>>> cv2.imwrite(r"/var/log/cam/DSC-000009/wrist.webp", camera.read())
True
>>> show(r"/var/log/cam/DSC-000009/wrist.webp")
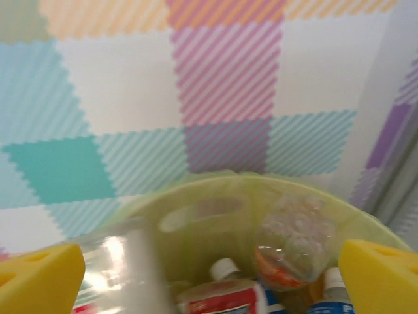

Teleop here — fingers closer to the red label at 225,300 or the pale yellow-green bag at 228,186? The red label
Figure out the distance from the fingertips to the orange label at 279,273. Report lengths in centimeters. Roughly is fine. ~18 cm
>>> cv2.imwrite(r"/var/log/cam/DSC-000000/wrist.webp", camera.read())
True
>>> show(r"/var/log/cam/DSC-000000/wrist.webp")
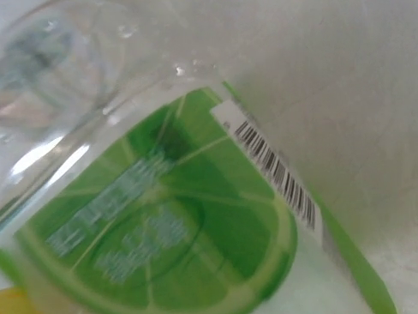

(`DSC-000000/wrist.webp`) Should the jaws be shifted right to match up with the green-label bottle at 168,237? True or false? False
